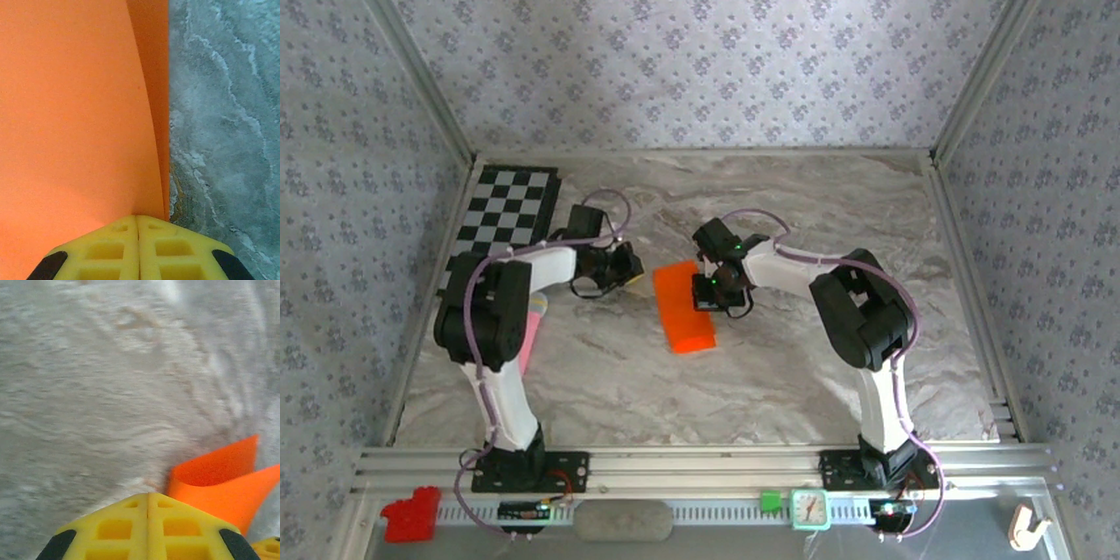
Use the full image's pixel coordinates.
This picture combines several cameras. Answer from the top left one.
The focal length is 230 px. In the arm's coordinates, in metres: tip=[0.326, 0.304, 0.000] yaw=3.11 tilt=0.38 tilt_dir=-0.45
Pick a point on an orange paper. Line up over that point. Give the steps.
Orange paper: pixel (67, 116)
Going straight down, the gripper lands at: (141, 226)
Offset right in the picture ≈ -0.026 m
Offset up in the picture ≈ 0.045 m
Picture right, in the arm's axes = (cos(yaw), sin(yaw)) = (cos(3.11), sin(3.11)) = (-1.000, 0.032)
Picture up, in the arm's axes = (-sin(yaw), cos(yaw)) = (-0.032, -1.000)
Move = offset right × picture right + offset up × picture up = -0.026 × (-1.000, 0.032) + 0.045 × (-0.032, -1.000) = (0.025, -0.046) m
New position = tip + move = (0.326, 0.304) + (0.025, -0.046) = (0.351, 0.258) m
Length of the move = √(0.025² + (-0.046)²) = 0.052 m
Lined up already (within 0.02 m)? 0.052 ≥ 0.02, so no
